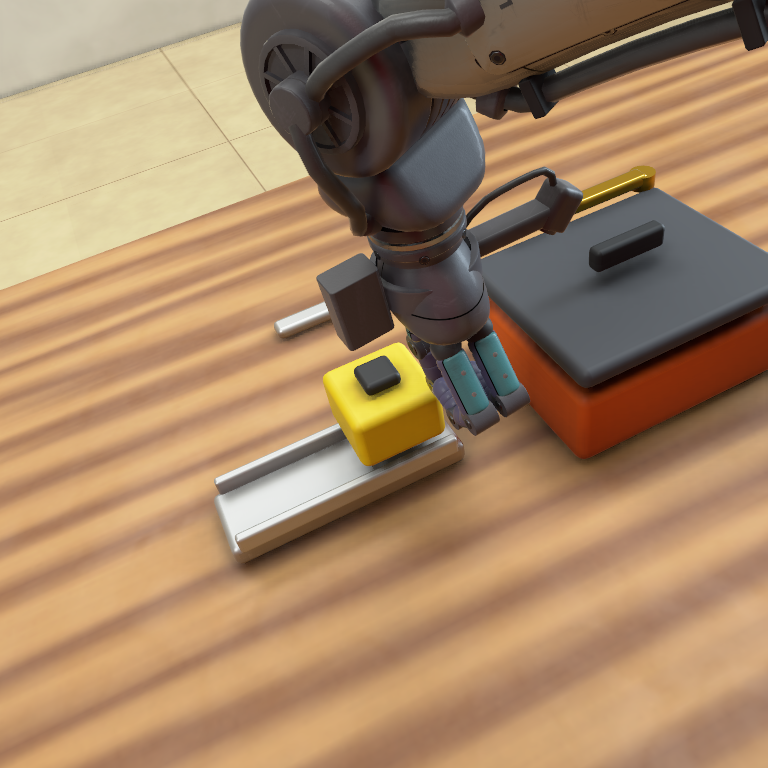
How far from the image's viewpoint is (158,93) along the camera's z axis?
306.5cm

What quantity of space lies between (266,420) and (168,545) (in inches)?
3.93

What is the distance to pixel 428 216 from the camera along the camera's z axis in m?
0.237

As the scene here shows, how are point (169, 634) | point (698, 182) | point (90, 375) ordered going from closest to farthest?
point (169, 634), point (90, 375), point (698, 182)

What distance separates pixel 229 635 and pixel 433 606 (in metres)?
0.103

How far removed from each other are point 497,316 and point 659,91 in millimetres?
411

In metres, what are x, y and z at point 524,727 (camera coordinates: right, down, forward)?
(0.060, 0.146, 0.309)

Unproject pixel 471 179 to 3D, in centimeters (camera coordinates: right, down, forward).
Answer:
(3.0, -7.0, 24.8)

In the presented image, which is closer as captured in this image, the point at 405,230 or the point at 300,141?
the point at 300,141

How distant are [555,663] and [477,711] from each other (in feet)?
0.135

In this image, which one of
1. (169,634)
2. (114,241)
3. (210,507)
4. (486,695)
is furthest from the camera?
(114,241)

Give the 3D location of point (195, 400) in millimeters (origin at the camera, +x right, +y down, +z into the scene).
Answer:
(-127, 11, 489)

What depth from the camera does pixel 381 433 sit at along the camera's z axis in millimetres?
368

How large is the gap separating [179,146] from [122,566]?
2524 mm

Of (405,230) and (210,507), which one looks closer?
(405,230)

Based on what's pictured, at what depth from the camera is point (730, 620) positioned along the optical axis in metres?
0.327

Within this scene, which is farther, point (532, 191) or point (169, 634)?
point (532, 191)

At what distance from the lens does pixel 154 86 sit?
10.275ft

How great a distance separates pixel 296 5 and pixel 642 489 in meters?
0.295

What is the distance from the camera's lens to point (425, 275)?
26.8 cm

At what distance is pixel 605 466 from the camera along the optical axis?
1.304 ft

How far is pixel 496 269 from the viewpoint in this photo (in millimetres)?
426

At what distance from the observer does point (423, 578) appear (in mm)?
367
